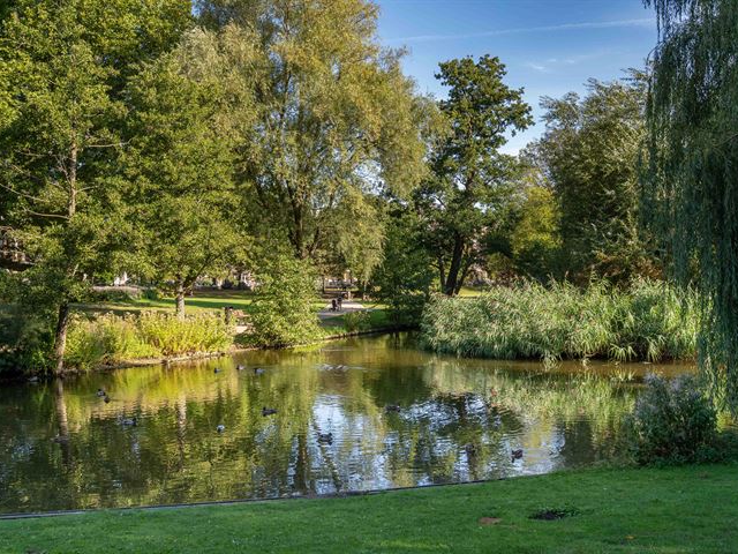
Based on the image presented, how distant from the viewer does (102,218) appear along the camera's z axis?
21497 mm

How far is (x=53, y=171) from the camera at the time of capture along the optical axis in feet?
78.7

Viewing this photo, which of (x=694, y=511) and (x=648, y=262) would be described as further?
(x=648, y=262)

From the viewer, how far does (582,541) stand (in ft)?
17.9

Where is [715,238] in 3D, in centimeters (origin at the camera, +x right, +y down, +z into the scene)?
(443, -49, 880)

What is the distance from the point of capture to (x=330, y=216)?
3176 cm

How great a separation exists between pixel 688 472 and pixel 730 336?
2.00m

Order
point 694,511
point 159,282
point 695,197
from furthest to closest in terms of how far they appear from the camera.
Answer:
point 159,282
point 695,197
point 694,511

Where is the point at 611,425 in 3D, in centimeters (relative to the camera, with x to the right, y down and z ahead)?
(492, 300, 1395)

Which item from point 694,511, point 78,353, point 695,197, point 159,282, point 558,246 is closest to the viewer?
point 694,511

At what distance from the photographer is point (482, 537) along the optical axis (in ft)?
18.6

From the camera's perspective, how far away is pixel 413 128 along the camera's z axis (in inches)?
1273

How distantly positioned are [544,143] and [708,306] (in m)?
33.4

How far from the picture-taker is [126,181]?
23278 millimetres

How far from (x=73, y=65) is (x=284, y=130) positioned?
1018cm

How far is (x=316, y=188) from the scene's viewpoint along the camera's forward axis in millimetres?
31117

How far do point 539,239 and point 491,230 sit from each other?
4041mm

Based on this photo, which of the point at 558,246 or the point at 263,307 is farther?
the point at 558,246

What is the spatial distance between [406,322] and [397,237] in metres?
4.86

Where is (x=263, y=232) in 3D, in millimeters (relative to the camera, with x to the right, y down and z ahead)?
(-4810, -2026, 31454)

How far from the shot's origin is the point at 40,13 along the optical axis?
23.6 metres

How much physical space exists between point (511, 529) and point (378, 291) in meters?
33.6

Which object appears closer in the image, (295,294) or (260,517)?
(260,517)
